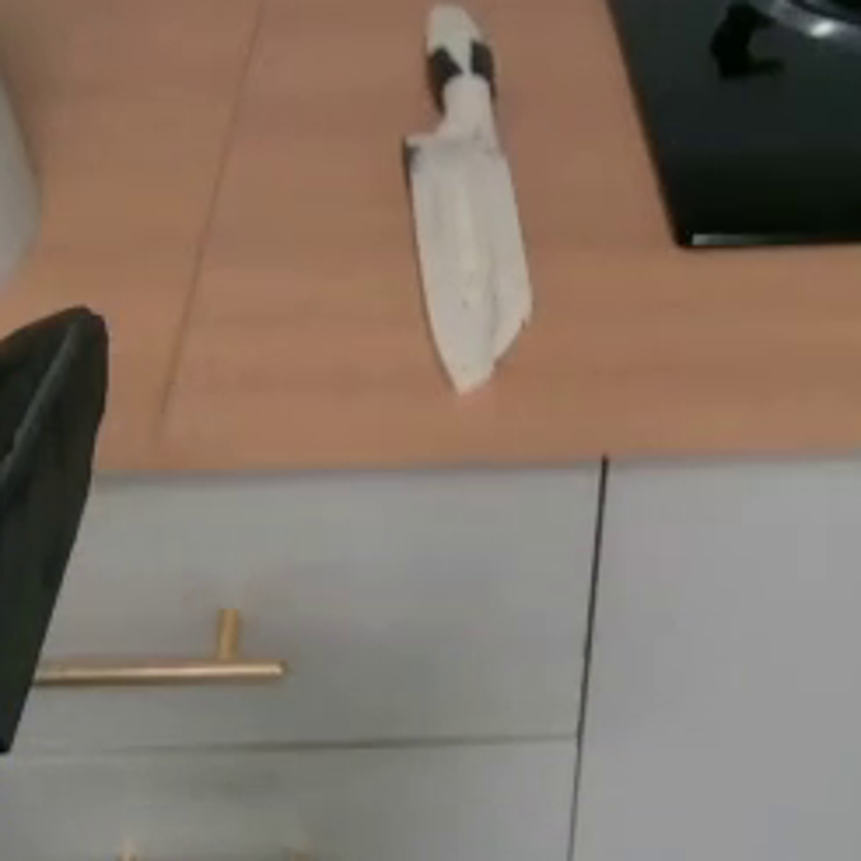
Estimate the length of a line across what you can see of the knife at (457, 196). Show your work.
True size ≈ 3.9 cm
Edges: (416, 203), (513, 187)
Size in pixels = √((513 - 416)² + (203 - 187)²) = 98 px
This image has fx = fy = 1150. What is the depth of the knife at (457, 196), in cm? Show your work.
Depth = focal length × true size / size in pixels = 1150 × 3.9 / 98 = 45.8 cm
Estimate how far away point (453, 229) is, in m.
0.436
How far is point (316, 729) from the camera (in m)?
0.603
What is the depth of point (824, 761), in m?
0.650
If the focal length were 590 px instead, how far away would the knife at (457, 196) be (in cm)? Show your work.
Depth = focal length × true size / size in pixels = 590 × 3.9 / 98 = 23.5 cm
